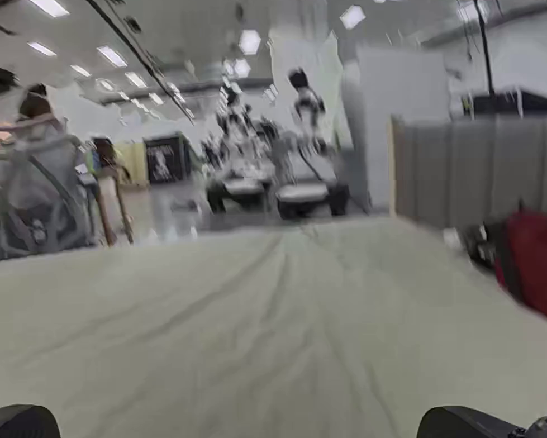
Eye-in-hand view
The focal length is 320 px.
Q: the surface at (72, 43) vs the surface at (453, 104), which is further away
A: The surface at (72, 43).
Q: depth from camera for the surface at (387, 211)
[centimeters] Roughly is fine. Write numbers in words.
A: Three hundred twenty-one centimetres.
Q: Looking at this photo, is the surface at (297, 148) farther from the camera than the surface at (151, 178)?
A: No.
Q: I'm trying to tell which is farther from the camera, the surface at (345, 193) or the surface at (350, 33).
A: The surface at (350, 33).
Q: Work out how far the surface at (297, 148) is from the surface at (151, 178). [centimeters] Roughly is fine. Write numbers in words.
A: Five hundred forty-five centimetres.
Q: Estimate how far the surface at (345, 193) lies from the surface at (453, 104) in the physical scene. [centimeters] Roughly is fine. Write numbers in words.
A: Two hundred seventy-eight centimetres.
